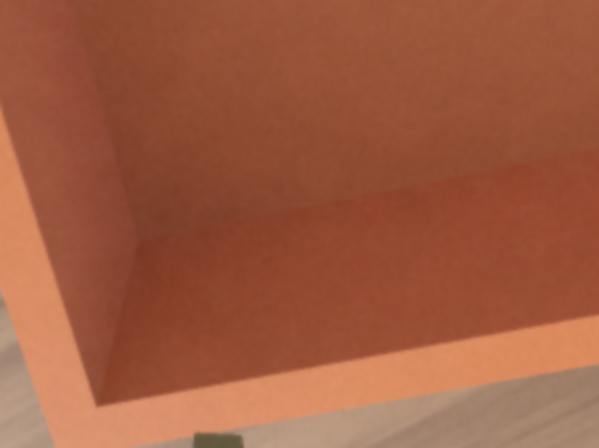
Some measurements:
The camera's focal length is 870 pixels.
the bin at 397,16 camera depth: 16.8 centimetres
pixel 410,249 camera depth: 15.5 centimetres
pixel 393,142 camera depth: 17.8 centimetres
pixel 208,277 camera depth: 15.9 centimetres
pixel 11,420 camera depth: 20.0 centimetres
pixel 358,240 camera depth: 16.2 centimetres
